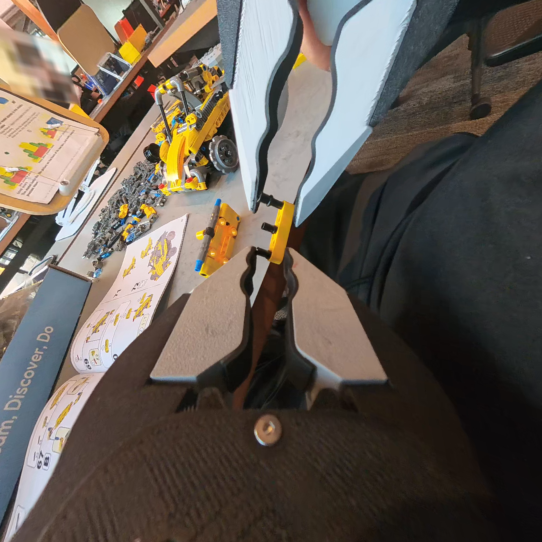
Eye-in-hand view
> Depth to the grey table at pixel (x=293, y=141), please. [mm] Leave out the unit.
239
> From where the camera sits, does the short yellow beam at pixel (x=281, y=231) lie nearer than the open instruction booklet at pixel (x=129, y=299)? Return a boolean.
True
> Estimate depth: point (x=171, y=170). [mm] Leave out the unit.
278
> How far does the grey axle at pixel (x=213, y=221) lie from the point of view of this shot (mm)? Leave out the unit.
196
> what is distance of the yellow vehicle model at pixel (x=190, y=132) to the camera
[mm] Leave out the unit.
252
